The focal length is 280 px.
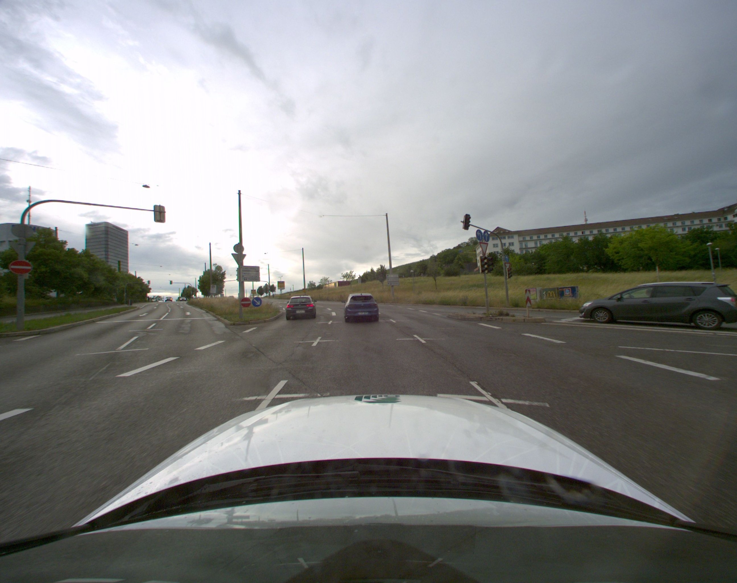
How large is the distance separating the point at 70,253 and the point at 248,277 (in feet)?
116

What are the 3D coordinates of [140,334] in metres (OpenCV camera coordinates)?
(-9.77, 1.86, 11.55)

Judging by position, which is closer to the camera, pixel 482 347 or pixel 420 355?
pixel 420 355

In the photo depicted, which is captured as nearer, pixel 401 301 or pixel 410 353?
pixel 410 353

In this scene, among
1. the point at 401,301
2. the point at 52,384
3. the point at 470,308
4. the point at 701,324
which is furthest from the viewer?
the point at 401,301

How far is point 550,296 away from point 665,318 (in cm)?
947

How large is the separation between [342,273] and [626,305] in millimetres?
57081

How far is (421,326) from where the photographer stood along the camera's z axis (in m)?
11.6

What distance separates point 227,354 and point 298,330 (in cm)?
455

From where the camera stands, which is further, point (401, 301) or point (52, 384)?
point (401, 301)

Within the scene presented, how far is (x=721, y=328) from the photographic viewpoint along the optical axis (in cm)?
938

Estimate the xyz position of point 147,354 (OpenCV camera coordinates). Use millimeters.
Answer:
(-6150, 1732, 7516)

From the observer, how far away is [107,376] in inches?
217

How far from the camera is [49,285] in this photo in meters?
38.4

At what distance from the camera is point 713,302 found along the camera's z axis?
9.24 metres

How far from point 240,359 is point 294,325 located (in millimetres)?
6879

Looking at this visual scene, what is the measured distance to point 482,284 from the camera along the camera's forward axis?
43.6 meters

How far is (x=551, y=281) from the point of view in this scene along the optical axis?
36.3 meters

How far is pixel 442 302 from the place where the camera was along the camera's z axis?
2669 centimetres

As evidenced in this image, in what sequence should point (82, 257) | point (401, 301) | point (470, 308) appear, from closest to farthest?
1. point (470, 308)
2. point (401, 301)
3. point (82, 257)

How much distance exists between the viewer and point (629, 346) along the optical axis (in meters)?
6.51

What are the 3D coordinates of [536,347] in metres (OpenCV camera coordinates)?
(4.00, 1.39, 6.77)

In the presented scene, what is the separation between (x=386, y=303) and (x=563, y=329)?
25.0 metres
